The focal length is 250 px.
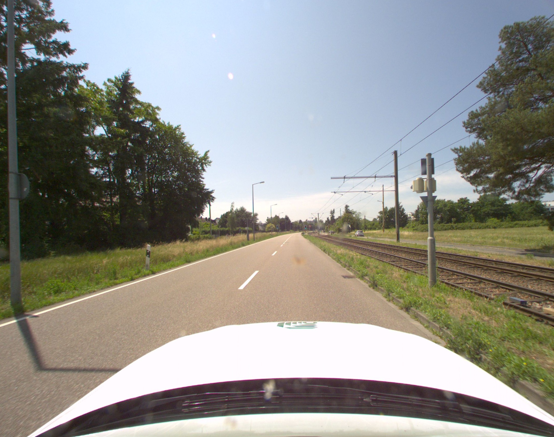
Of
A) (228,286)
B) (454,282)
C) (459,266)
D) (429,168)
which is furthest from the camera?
(459,266)

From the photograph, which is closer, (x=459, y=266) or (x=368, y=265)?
(x=368, y=265)

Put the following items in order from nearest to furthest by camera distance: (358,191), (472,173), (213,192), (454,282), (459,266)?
(454,282)
(459,266)
(472,173)
(358,191)
(213,192)

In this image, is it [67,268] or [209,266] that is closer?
[67,268]

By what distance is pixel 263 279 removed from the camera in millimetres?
7785

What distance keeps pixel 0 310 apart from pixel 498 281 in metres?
12.7

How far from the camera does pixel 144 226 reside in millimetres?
31348

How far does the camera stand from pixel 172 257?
13942 millimetres

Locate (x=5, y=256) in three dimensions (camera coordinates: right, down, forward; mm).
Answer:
(-18257, 2596, 17894)

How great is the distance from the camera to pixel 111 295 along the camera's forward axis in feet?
21.4

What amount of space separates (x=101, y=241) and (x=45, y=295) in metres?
25.3

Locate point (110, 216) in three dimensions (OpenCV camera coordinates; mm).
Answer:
(-17517, -133, 27502)

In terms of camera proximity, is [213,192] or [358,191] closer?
[358,191]

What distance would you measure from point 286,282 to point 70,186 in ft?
74.7

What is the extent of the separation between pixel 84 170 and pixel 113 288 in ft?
48.4

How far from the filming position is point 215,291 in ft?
20.8

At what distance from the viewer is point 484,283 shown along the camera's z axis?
298 inches

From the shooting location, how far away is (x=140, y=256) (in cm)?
1170

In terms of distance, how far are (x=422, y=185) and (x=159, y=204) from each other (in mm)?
35626

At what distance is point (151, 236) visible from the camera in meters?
32.7

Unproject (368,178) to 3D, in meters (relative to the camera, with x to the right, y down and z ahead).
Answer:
(10.30, -4.43, 27.17)

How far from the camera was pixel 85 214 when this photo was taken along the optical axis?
22.6 meters

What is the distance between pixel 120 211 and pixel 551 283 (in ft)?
108
